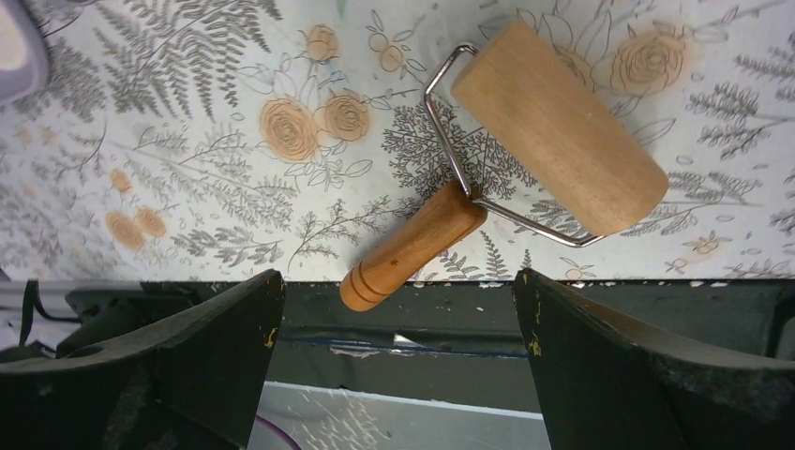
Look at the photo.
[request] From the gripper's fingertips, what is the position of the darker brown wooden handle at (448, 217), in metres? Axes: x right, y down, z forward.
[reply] [0.025, -0.024, 0.059]
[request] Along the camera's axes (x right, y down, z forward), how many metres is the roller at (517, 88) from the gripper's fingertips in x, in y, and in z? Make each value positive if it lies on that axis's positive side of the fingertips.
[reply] [0.046, -0.073, 0.007]
